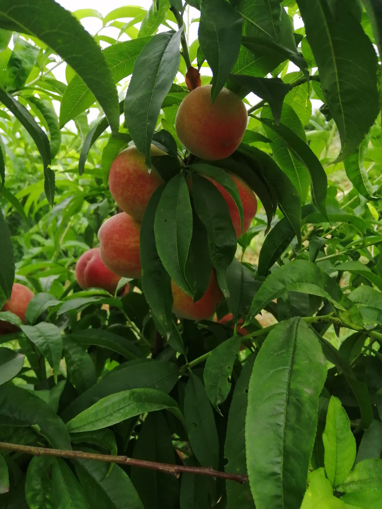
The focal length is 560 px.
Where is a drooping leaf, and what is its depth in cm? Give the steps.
Location: (151, 88)
Edges: (138, 151), (166, 32)
Size in pixels = √((166 − 138)² + (151 − 32)²) = 122 px
Physical size ≈ 9.6 cm
Distance = focal length × physical size ÷ size in pixels = 560 × 9.6 ÷ 122 = 44.1 cm
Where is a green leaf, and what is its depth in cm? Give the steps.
Location: (155, 268)
Edges: (155, 191), (165, 331)
Size in pixels = √((165 − 155)² + (331 − 191)²) = 140 px
Physical size ≈ 12.8 cm
Distance = focal length × physical size ÷ size in pixels = 560 × 12.8 ÷ 140 = 51.2 cm
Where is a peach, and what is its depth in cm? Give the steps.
Location: (133, 181)
Edges: (131, 216), (135, 147)
Size in pixels = √((135 − 131)² + (216 − 147)²) = 69 px
Physical size ≈ 6.8 cm
Distance = focal length × physical size ÷ size in pixels = 560 × 6.8 ÷ 69 = 55.2 cm
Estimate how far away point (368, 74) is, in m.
0.38
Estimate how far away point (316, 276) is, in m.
0.47
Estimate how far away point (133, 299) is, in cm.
71.6
